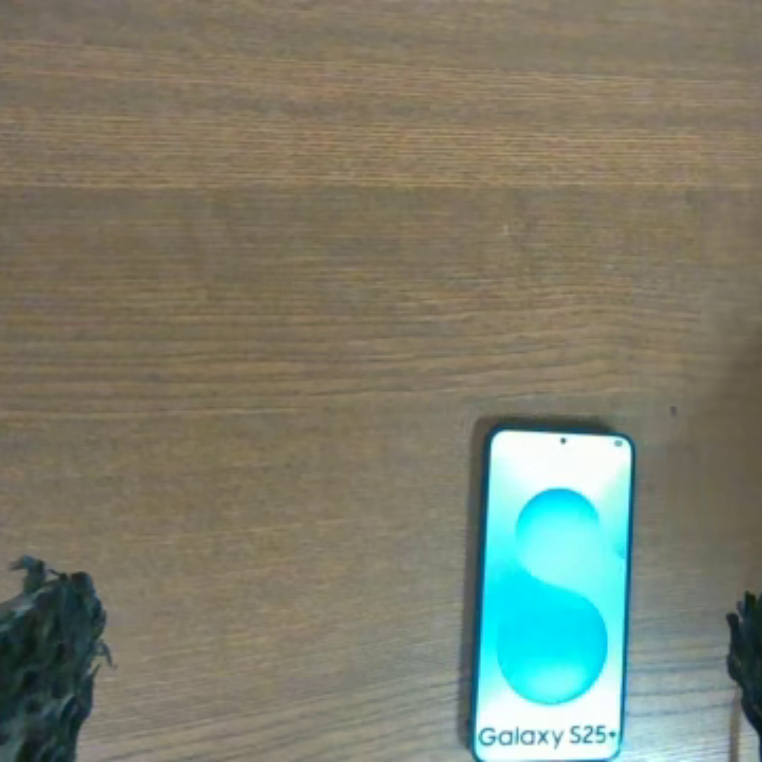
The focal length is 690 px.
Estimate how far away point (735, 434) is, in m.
0.365
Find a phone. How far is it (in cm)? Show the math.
Location: (549, 695)
Endpoints: (480, 593), (628, 600)
Apparent size = sqrt((628 - 480)^2 + (600 - 593)^2) = 148 px
Actual size: about 7.5 cm
Depth = focal length * actual size / apparent size = 690 * 7.5 / 148 = 35.0 cm
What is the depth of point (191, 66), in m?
0.321
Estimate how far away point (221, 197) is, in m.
0.320
